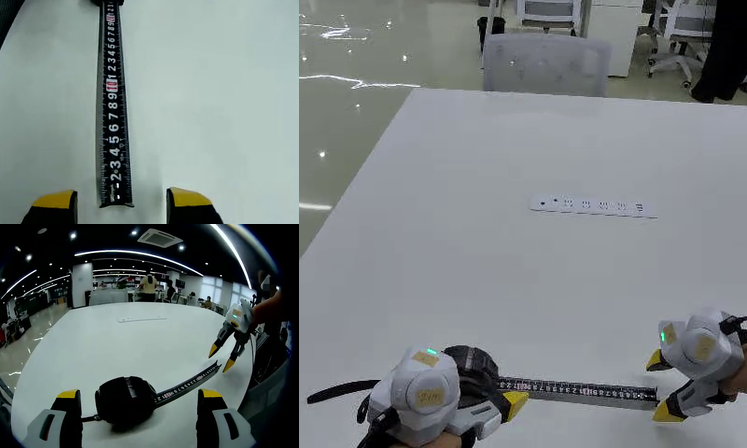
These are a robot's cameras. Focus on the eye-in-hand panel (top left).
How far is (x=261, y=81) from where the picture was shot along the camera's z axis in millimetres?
211

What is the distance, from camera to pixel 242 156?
16.7 cm

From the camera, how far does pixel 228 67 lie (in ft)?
0.681

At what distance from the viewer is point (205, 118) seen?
0.577 ft

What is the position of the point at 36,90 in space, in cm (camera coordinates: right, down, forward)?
(-11.6, -2.2, 15.9)

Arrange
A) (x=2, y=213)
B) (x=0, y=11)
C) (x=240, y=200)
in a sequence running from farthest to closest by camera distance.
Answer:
(x=0, y=11) → (x=240, y=200) → (x=2, y=213)

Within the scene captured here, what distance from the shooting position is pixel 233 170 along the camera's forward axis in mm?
160

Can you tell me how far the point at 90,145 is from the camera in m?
0.149

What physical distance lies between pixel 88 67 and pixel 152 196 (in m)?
0.141

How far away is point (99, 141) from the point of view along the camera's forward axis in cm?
14.9

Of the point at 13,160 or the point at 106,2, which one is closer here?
the point at 13,160

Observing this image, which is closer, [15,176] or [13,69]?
[15,176]

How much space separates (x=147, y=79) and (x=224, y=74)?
9.7cm

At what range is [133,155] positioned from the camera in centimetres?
15.1

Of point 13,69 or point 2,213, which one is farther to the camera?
point 13,69

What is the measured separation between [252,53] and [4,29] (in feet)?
1.280

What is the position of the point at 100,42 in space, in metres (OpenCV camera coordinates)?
(-0.053, -0.078, 0.185)

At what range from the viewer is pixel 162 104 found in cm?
17.4

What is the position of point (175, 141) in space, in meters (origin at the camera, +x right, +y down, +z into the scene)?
(0.024, 0.027, 0.162)

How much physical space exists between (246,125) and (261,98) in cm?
5.0

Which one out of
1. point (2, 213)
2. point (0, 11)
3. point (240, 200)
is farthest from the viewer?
point (0, 11)

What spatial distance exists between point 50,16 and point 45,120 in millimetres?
162

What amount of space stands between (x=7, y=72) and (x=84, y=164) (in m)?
0.147
